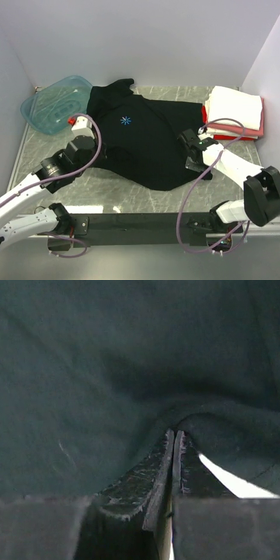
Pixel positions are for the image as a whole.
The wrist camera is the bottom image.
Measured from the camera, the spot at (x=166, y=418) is 18.4cm away.
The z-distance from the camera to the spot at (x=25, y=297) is 16.2cm.
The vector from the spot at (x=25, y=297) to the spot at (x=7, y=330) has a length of 1.9cm.
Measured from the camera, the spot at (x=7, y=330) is 17.0cm away.
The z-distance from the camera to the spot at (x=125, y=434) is 19.5cm.
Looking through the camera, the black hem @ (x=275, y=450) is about 17.4cm away.
